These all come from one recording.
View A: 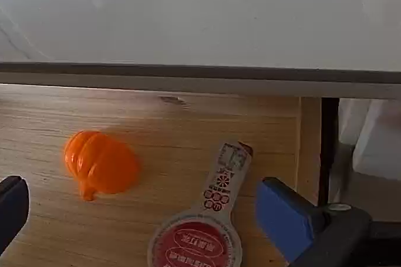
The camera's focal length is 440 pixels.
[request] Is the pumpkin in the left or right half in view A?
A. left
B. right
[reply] A. left
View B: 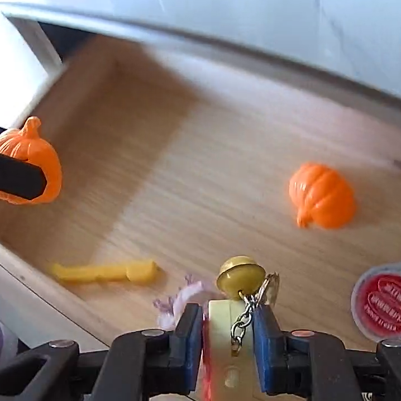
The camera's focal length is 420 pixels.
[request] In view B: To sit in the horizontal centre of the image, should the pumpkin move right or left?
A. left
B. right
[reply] A. left
